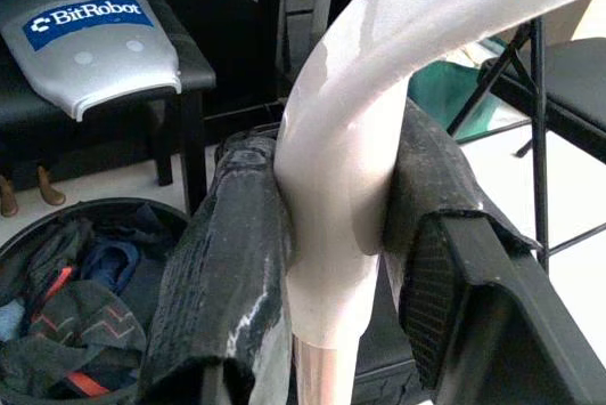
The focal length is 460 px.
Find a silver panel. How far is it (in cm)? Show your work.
Pixel: (89, 37)
Opposite edges: (19, 64), (161, 23)
Span in the image = √((161 - 19)² + (64 - 23)²) = 148 px
Real span ≈ 17.1 cm
Depth = focal length × real span / span in the image = 460 × 17.1 / 148 = 53.1 cm
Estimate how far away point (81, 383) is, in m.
0.474
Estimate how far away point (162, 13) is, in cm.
64.0
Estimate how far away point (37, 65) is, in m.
0.500
